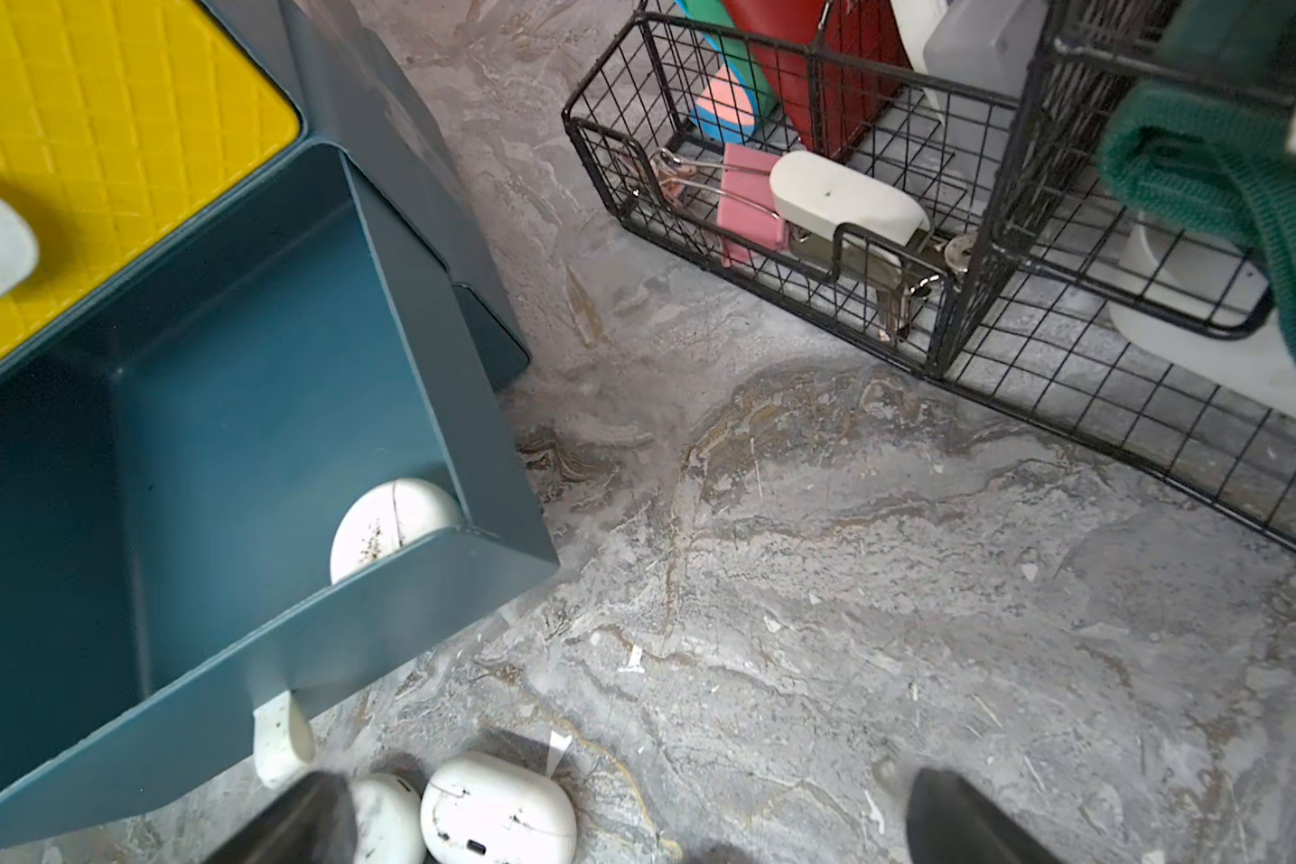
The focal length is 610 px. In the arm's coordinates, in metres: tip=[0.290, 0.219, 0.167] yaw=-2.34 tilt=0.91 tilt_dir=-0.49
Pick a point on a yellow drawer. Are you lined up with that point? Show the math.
Yellow drawer: at (34, 68)
Where the gripper would land if lowered straight down: (776, 760)
Error right in the picture ≈ -0.147 m
Error up in the picture ≈ 0.154 m
Picture right, in the arm's axes = (cos(yaw), sin(yaw)) = (cos(-2.34), sin(-2.34)) = (-0.696, -0.718)
Picture up, in the arm's axes = (-sin(yaw), cos(yaw)) = (0.718, -0.696)
Move = error right × picture right + error up × picture up = -0.147 × (-0.696, -0.718) + 0.154 × (0.718, -0.696) = (0.213, -0.002) m
New position = tip + move = (0.290, 0.219) + (0.213, -0.002) = (0.503, 0.217) m
Distance to move = √(0.213² + (-0.002)²) = 0.213 m
Lined up (within 0.02 m)? 0.213 ≥ 0.02, so no
